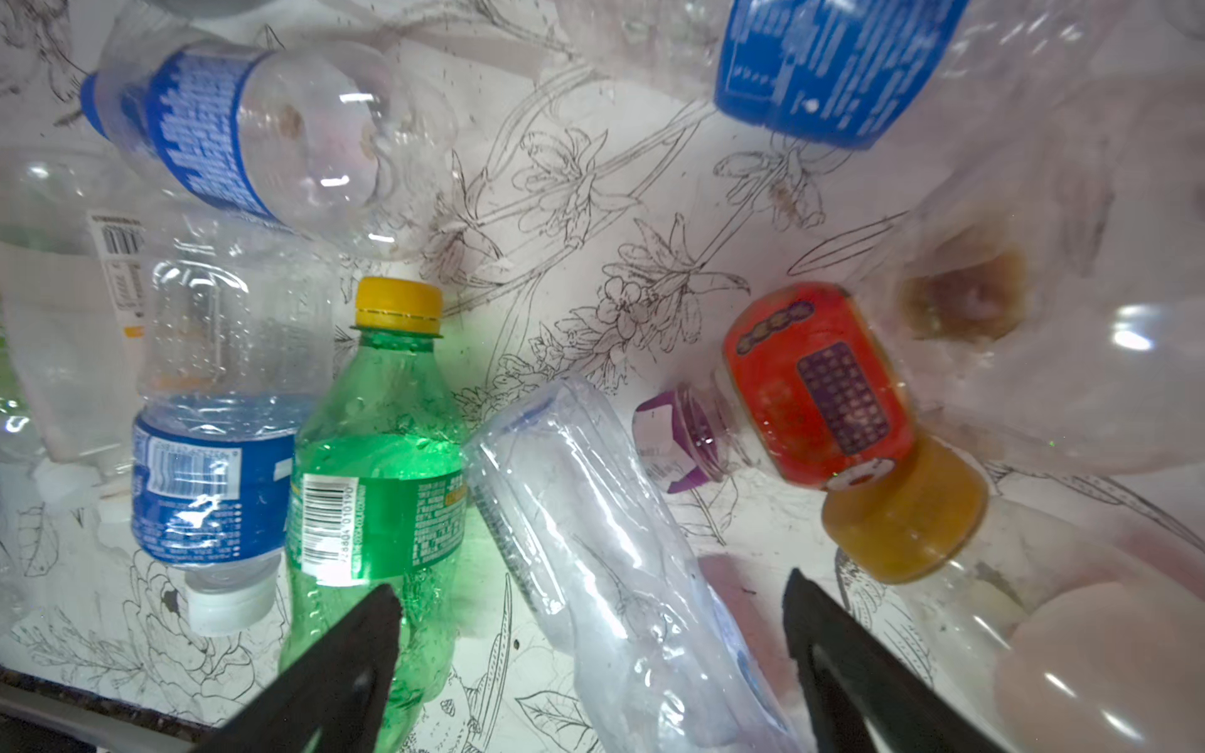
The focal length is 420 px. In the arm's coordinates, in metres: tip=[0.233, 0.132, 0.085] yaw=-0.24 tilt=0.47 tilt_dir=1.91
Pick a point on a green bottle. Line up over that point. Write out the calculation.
Green bottle: at (378, 484)
Spot straight below the gripper: (647, 489)
Error right in the image ≈ -0.081 m
Error up in the image ≈ 0.012 m
Image right, in the arm's axes = (cos(yaw), sin(yaw)) = (cos(-0.24), sin(-0.24)) = (0.971, -0.238)
Image up, in the arm's axes = (-sin(yaw), cos(yaw)) = (0.238, 0.971)
Move = error right × image right + error up × image up = -0.081 × (0.971, -0.238) + 0.012 × (0.238, 0.971) = (-0.076, 0.031) m
New position = tip + move = (0.233, 0.132) + (-0.076, 0.031) = (0.157, 0.163) m
Distance to move = √((-0.076)² + 0.031²) = 0.082 m
Already lined up (within 0.02 m)? 0.082 ≥ 0.02, so no
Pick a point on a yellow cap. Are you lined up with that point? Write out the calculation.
Yellow cap: at (395, 304)
Spot straight below the gripper: (647, 489)
Error right in the image ≈ -0.085 m
Error up in the image ≈ 0.068 m
Image right, in the arm's axes = (cos(yaw), sin(yaw)) = (cos(-0.24), sin(-0.24)) = (0.971, -0.238)
Image up, in the arm's axes = (-sin(yaw), cos(yaw)) = (0.238, 0.971)
Move = error right × image right + error up × image up = -0.085 × (0.971, -0.238) + 0.068 × (0.238, 0.971) = (-0.066, 0.086) m
New position = tip + move = (0.233, 0.132) + (-0.066, 0.086) = (0.167, 0.218) m
Distance to move = √((-0.066)² + 0.086²) = 0.108 m
Lined up (within 0.02 m)? 0.108 ≥ 0.02, so no
